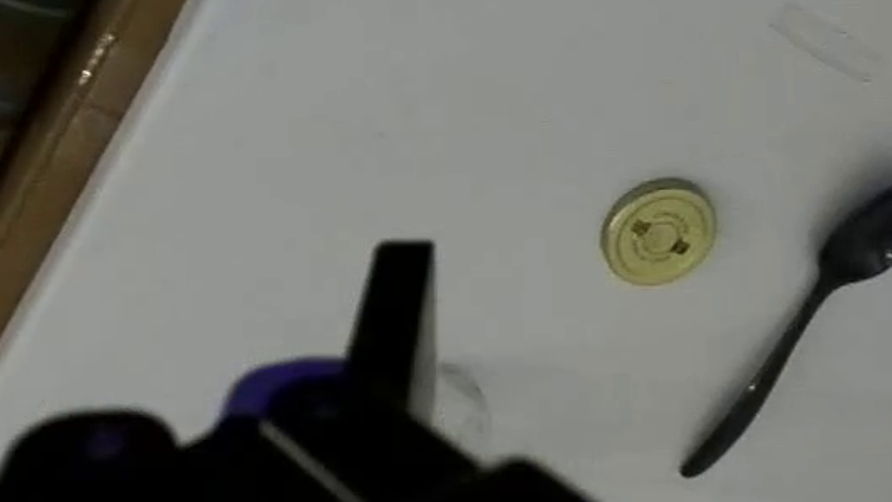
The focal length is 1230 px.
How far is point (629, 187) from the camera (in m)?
0.687
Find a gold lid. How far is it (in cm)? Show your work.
Position in the image: (659, 225)
Opposite edges: (602, 232), (715, 232)
Span in the image = 715 - 602 = 113 px
Real span ≈ 6.7 cm
Distance = focal length * real span / span in the image = 1230 * 6.7 / 113 = 72.9 cm
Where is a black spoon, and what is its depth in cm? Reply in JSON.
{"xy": [891, 222], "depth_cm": 73.3}
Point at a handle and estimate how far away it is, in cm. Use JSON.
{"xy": [726, 432], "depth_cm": 79.5}
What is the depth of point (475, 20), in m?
0.615
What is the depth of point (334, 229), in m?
0.650
